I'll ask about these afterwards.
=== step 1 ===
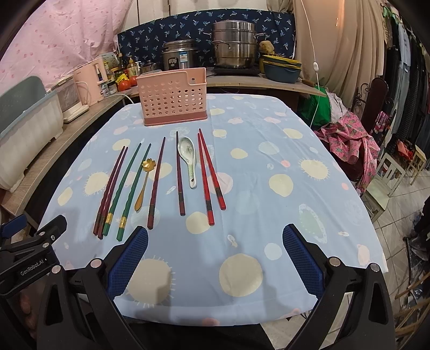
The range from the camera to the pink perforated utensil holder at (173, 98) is 39.4 centimetres.
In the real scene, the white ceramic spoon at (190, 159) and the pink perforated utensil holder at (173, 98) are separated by 19.9 centimetres, point to point.
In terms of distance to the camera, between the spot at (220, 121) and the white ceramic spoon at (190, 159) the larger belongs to the spot at (220, 121).
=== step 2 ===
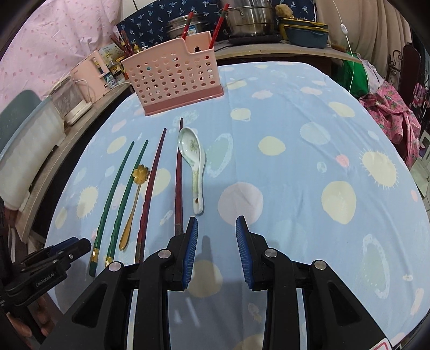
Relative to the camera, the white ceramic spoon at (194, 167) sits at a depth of 20.6 centimetres.
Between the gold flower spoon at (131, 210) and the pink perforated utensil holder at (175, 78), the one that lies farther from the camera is the pink perforated utensil holder.
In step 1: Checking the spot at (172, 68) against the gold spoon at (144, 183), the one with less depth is the gold spoon at (144, 183).
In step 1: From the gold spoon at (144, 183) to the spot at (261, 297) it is 25.8 centimetres.
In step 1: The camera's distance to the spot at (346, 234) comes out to 19.5 centimetres.
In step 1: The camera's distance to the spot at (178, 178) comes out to 28.6 centimetres.
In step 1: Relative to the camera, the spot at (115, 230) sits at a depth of 21.5 centimetres.
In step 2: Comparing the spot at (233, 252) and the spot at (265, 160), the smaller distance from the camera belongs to the spot at (233, 252).
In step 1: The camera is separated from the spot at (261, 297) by 15.1 centimetres.
